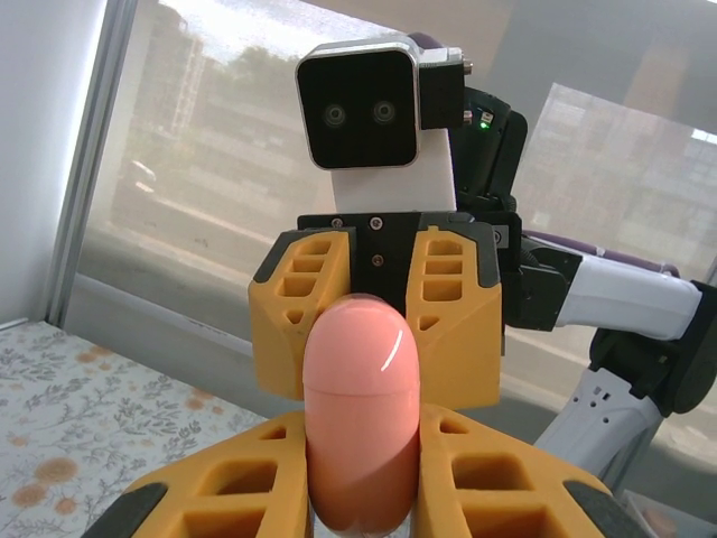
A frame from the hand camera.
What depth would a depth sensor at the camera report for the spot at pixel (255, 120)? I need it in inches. 30.6
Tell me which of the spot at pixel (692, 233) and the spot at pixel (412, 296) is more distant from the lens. spot at pixel (692, 233)
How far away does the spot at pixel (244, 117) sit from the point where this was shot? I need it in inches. 30.6
